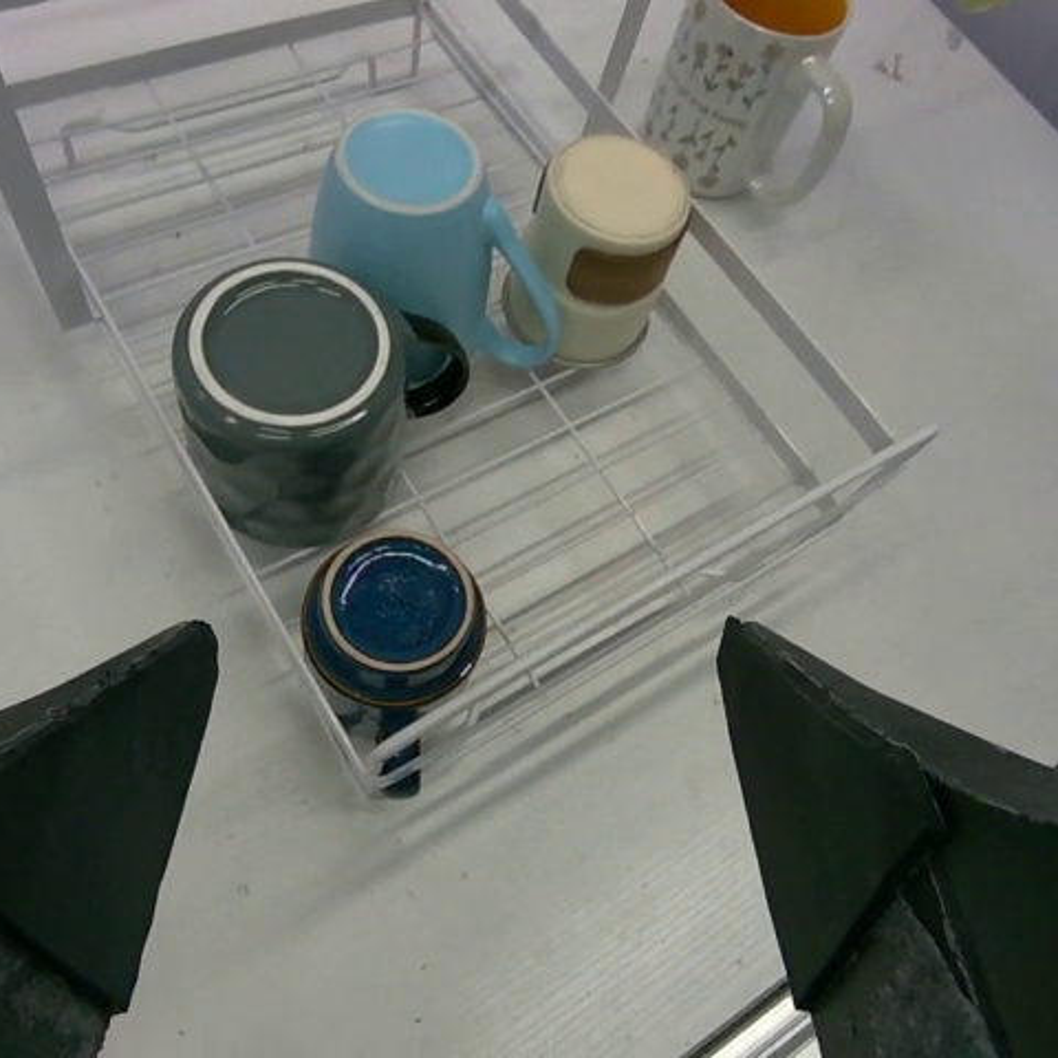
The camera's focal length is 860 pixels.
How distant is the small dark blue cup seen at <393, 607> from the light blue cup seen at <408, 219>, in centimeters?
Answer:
14.5
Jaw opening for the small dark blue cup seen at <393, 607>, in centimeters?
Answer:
5.9
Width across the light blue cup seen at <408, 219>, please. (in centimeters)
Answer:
5.9
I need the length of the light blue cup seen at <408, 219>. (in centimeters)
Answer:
10.3
